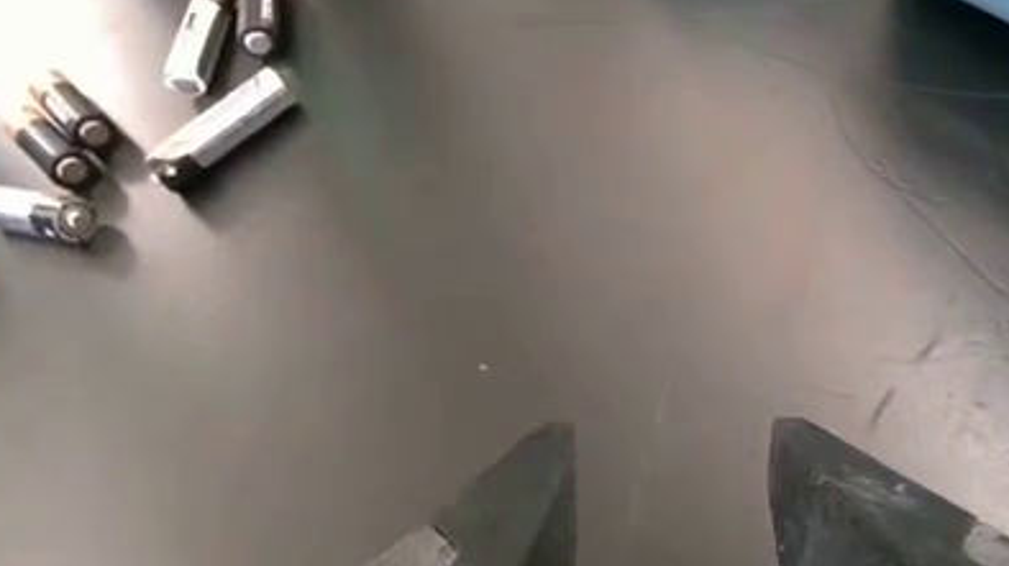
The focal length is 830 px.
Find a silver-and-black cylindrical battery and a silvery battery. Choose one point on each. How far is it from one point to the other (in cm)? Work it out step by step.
Silver-and-black cylindrical battery: at (201, 39), depth ≈ 28.8 cm
Silvery battery: at (252, 106), depth ≈ 26.0 cm
Gap in the image plane ≈ 4.2 cm
Depth gap = 28.8 - 26.0 = 2.8 cm
Straight-line distance = √(gap in the image plane² + depth gap²) = √(4.2² + 2.8²) = 5.0 cm
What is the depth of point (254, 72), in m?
0.286
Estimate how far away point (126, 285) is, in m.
0.254
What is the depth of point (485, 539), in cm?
7.1
